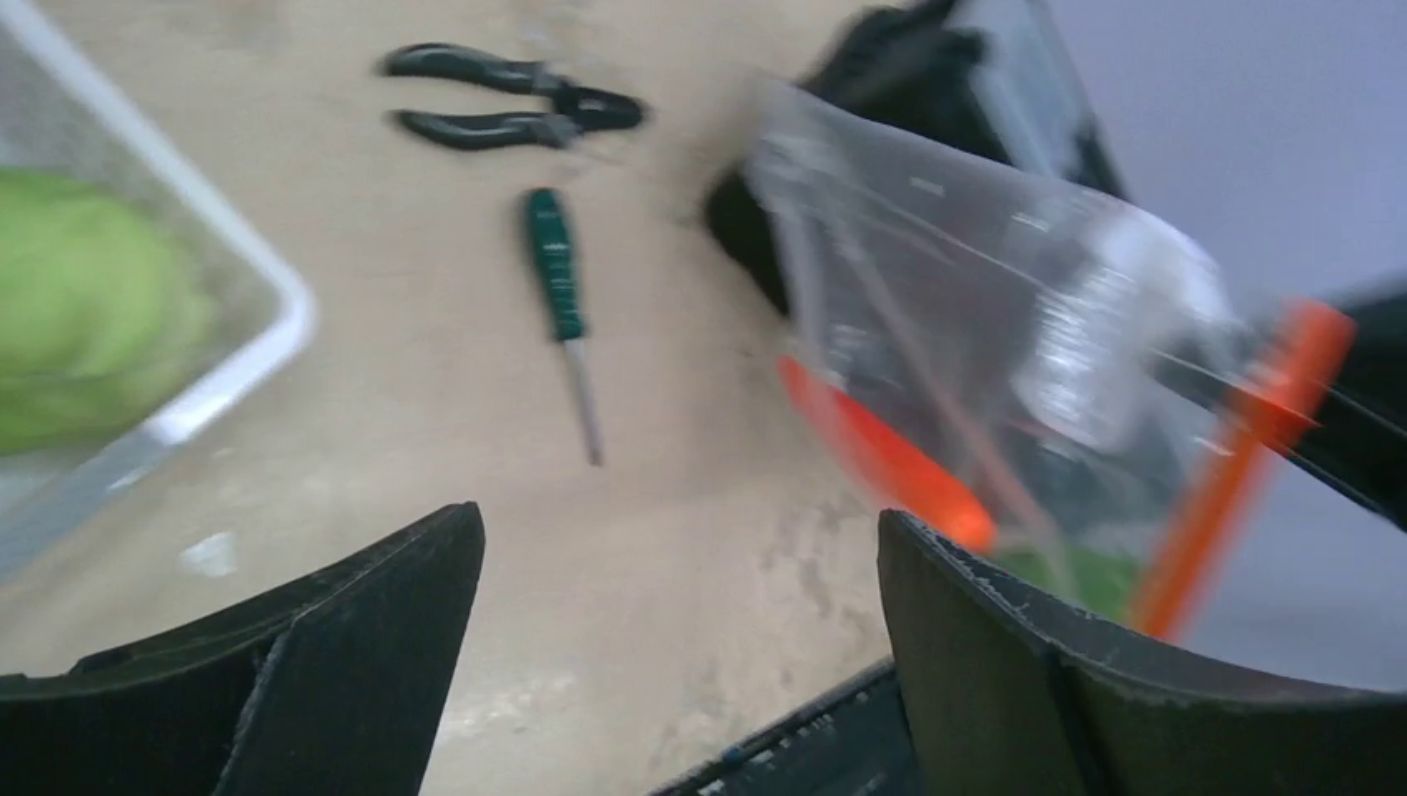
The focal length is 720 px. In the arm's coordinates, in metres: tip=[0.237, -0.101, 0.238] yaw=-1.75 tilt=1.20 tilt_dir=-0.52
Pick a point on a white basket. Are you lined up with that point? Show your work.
White basket: pixel (75, 131)
Going straight down, the gripper lands at: (347, 544)
Offset right in the image ≈ -0.114 m
Offset up in the image ≈ 0.127 m
Image right, in the arm's axes = (cos(yaw), sin(yaw)) = (cos(-1.75), sin(-1.75)) = (-0.178, -0.984)
Image up, in the arm's axes = (-sin(yaw), cos(yaw)) = (0.984, -0.178)
Move = offset right × image right + offset up × image up = -0.114 × (-0.178, -0.984) + 0.127 × (0.984, -0.178) = (0.145, 0.090) m
New position = tip + move = (0.237, -0.101) + (0.145, 0.090) = (0.382, -0.011) m
Distance to move = √(0.145² + 0.090²) = 0.171 m
Lined up (within 0.02 m)? 0.171 ≥ 0.02, so no
